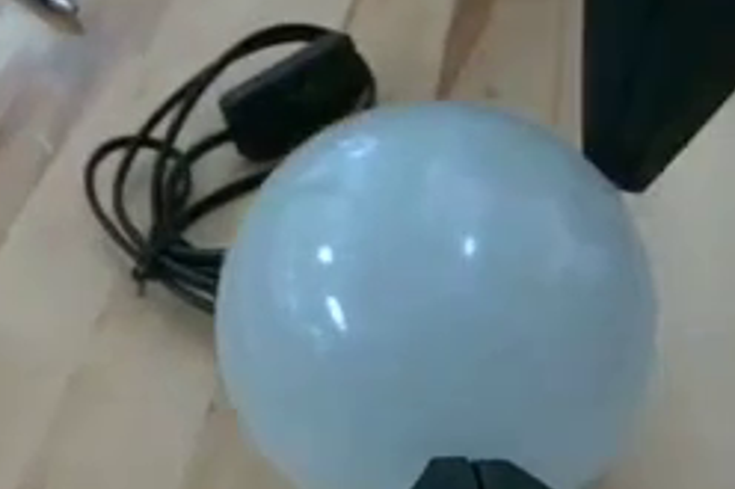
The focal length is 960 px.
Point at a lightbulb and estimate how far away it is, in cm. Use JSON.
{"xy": [434, 309], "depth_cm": 12.2}
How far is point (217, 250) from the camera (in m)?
0.31
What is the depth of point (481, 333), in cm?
12.2
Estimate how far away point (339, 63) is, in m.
0.35
